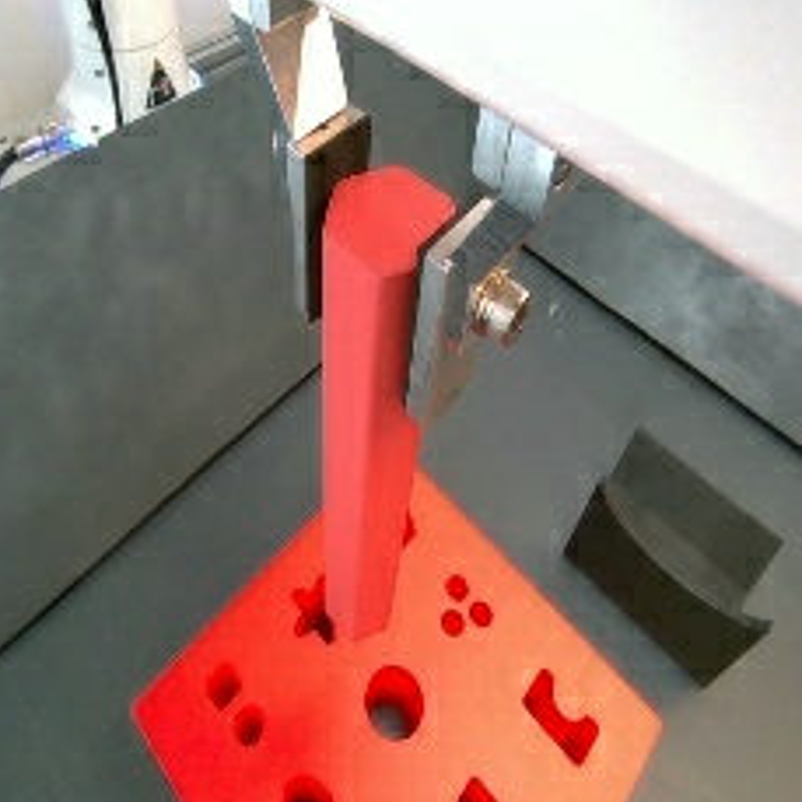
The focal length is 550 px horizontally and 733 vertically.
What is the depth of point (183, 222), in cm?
45.3
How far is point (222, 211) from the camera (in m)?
0.470
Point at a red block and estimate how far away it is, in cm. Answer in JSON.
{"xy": [376, 229], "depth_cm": 13.3}
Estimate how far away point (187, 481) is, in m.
0.466
